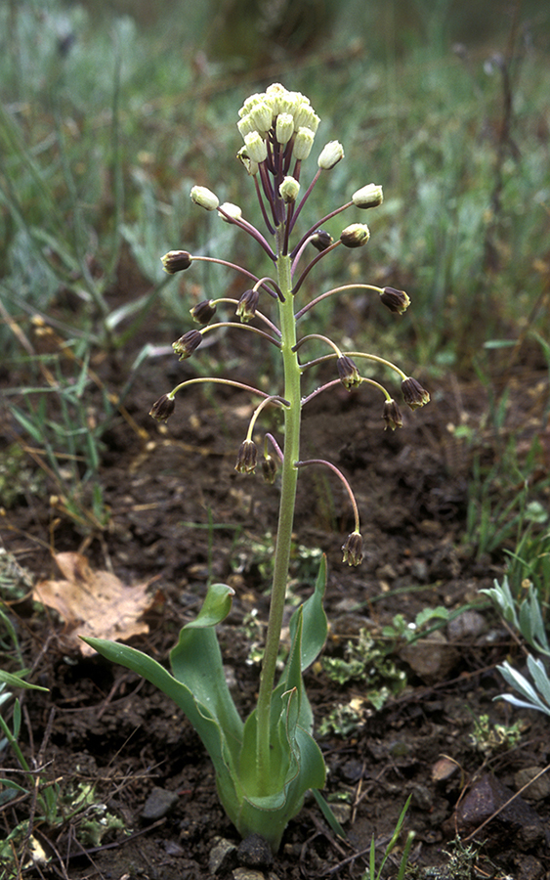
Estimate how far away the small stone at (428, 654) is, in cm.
45.9
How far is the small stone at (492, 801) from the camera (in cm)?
39.5
